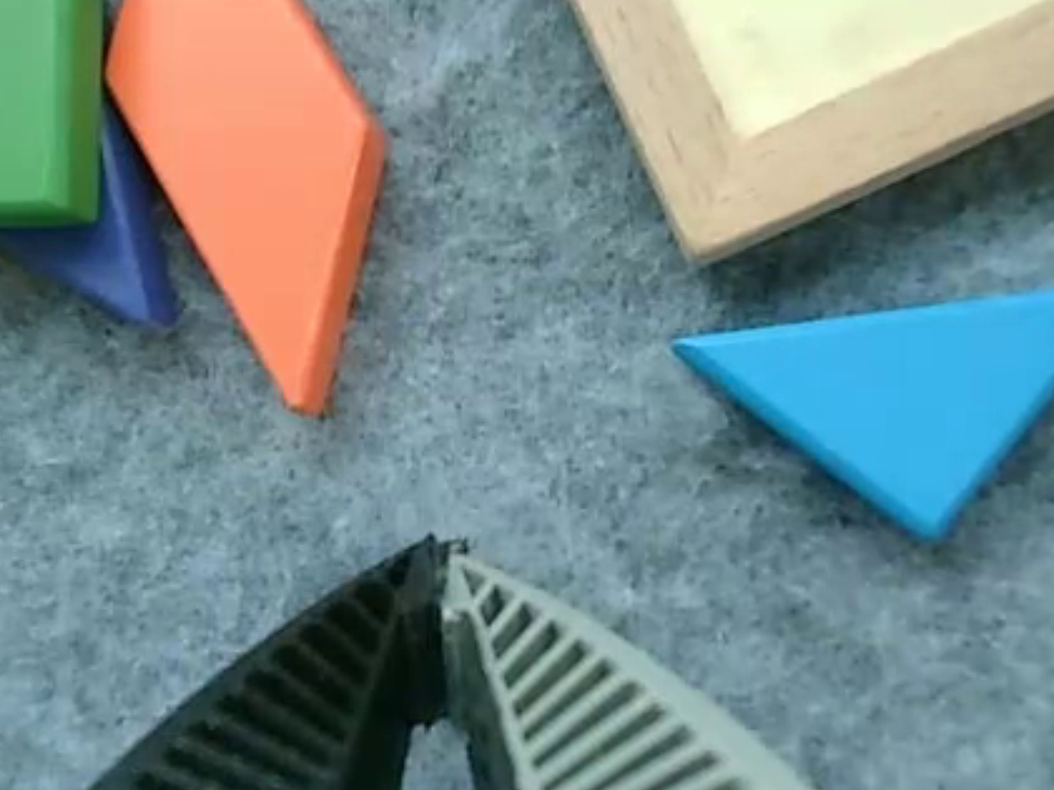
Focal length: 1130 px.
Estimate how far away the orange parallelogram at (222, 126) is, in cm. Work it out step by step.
Physical span ≈ 2.5 cm
Edges: (152, 166), (338, 61)
Span in the image = sqrt((338 - 152)^2 + (166 - 61)^2) = 214 px
Distance = focal length * physical span / span in the image = 1130 * 2.5 / 214 = 13.2 cm
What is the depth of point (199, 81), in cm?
13.0
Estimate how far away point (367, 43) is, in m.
0.14
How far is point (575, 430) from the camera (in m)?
0.13
